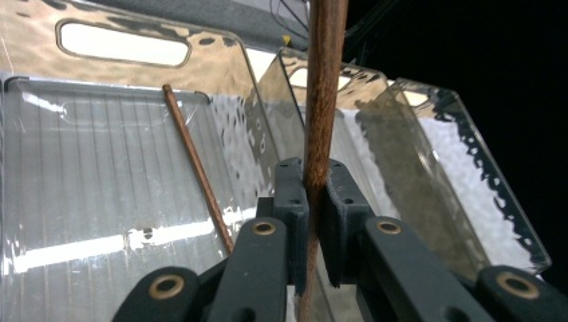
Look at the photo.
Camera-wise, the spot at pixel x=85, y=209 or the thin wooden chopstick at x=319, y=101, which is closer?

The thin wooden chopstick at x=319, y=101.

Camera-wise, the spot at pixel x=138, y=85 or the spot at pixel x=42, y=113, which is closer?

The spot at pixel x=42, y=113.

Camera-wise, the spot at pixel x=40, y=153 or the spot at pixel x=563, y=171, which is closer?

The spot at pixel x=40, y=153.

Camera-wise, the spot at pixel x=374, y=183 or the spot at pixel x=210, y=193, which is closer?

The spot at pixel x=210, y=193.

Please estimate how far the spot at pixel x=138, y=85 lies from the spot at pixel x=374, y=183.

27.8 cm.

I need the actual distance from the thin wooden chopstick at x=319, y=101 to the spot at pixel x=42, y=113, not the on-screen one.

22.1 cm.

